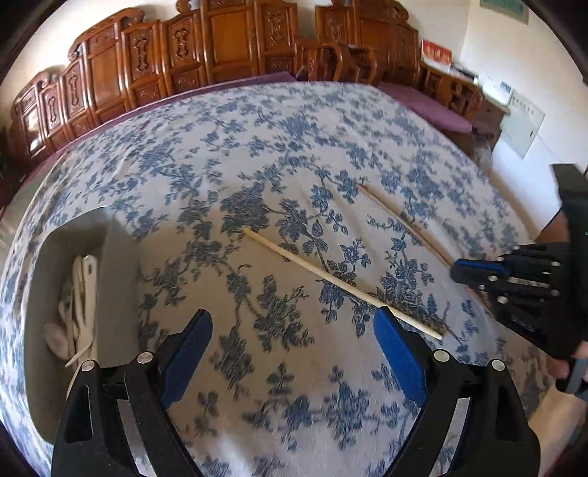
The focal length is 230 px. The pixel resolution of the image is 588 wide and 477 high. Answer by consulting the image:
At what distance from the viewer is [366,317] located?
161 mm

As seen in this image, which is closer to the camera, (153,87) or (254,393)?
(254,393)

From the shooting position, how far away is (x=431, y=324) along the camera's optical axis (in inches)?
6.15

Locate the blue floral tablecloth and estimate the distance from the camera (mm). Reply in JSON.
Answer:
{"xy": [257, 146], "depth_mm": 283}

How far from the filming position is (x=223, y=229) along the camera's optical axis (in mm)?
204

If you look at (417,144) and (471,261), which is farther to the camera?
(417,144)

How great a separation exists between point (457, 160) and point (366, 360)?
15.21 inches

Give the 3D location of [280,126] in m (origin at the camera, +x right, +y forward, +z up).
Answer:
(-0.021, 0.324, 0.198)

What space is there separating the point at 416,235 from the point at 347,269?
0.297 feet

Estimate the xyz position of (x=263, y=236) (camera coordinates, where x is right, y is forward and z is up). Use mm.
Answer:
(-27, 202, 12)

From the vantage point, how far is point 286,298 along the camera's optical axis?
0.17 meters

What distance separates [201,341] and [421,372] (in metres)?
0.10

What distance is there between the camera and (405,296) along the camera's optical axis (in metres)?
0.17

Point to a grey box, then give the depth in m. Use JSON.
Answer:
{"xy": [117, 278], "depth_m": 0.135}

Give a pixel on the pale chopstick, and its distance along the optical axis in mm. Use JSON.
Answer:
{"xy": [341, 282], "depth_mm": 174}

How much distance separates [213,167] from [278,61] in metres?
1.06

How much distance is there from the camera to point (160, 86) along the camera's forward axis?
78.0 cm

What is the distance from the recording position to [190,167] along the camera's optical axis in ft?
0.85

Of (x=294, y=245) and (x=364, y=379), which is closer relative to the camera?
(x=364, y=379)

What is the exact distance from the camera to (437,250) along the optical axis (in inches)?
7.78
